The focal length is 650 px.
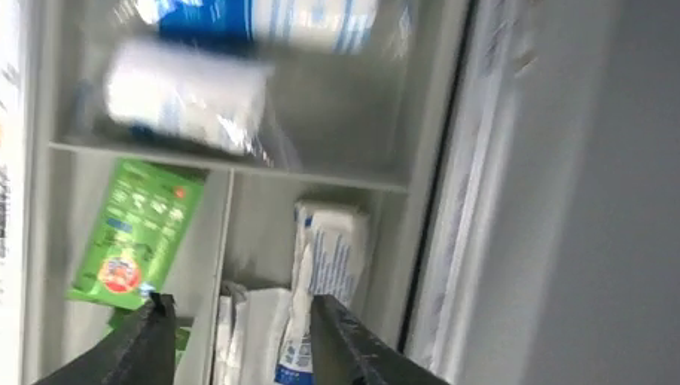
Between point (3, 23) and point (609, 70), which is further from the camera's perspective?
point (3, 23)

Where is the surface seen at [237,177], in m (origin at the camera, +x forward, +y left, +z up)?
(0.259, 0.042, 0.006)

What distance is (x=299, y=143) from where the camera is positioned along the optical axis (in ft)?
0.86

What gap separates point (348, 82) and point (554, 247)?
0.10m

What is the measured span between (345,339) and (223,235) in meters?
0.14

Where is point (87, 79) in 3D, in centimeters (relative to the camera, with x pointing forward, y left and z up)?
(22.5, 9.2, 4.1)

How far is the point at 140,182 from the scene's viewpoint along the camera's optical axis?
0.24m

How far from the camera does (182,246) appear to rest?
261 mm

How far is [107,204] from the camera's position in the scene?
238 millimetres

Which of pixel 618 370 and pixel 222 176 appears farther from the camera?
pixel 222 176

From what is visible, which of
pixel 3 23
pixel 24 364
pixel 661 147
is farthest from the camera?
pixel 3 23

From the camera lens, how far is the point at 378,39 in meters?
0.24

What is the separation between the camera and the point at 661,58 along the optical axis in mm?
212

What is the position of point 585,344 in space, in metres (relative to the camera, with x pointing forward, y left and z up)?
(0.230, -0.082, -0.052)

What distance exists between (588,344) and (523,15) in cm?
11.2

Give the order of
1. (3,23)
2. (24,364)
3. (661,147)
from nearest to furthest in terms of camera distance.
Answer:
(661,147) < (24,364) < (3,23)

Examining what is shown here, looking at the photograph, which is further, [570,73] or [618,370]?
[570,73]

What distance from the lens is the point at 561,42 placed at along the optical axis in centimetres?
23.0

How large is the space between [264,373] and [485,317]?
10.0cm

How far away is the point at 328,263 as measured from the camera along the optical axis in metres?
0.27

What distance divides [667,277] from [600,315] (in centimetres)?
3.1

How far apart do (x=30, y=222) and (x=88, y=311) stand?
0.189 feet

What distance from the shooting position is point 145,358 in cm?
10.5
